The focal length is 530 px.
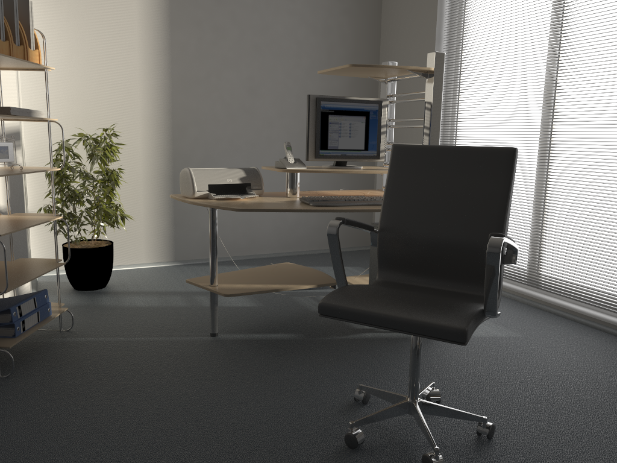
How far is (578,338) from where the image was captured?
9.76 ft

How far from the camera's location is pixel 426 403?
77.2 inches

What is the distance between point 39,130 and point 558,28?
3.61 m

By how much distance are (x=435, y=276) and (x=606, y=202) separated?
5.96 ft

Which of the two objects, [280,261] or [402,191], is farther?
[280,261]

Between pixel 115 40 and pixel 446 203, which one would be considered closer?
pixel 446 203

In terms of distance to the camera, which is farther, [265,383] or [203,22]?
[203,22]

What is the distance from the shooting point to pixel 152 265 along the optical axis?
4364 millimetres

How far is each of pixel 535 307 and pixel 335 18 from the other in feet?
9.75

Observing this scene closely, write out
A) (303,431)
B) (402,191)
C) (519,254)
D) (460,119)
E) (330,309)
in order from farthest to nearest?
(460,119)
(519,254)
(402,191)
(303,431)
(330,309)

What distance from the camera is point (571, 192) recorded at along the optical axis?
11.0ft

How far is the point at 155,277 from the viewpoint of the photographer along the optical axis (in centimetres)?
406

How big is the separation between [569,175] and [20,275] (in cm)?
326

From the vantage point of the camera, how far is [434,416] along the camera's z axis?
209 centimetres

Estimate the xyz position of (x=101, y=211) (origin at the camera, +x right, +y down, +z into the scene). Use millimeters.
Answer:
(-1385, -135, 3577)

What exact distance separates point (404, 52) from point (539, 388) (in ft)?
10.6

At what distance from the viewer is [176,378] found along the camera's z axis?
2369mm

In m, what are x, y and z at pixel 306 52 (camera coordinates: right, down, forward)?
(-0.01, -1.57, 4.68)

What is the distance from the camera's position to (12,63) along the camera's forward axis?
2.47 meters

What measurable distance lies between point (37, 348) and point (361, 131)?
2.11 meters

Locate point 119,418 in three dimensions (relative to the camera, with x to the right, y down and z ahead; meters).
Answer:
(-0.72, 0.71, 2.02)

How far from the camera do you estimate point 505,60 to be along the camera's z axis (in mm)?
3908

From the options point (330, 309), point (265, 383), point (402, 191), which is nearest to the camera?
point (330, 309)
